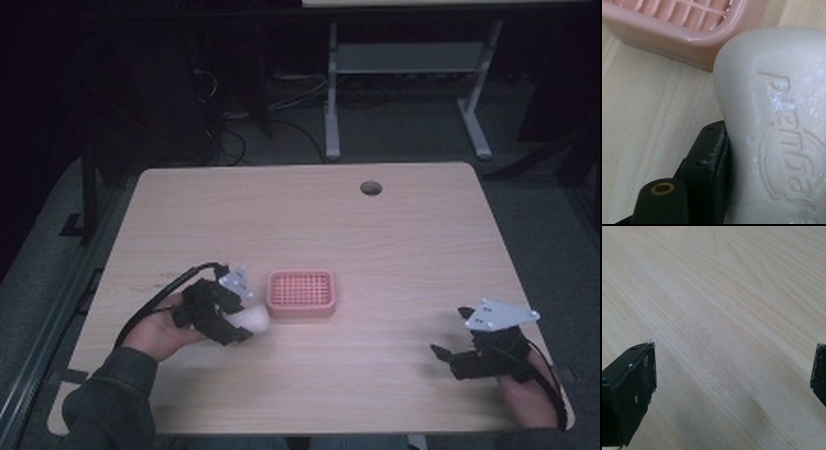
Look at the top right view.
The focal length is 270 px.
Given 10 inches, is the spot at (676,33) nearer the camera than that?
yes
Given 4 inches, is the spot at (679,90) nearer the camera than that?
no
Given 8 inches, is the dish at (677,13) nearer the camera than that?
yes
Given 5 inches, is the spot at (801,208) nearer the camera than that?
yes
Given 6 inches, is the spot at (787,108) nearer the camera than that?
yes
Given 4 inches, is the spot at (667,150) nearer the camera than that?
no
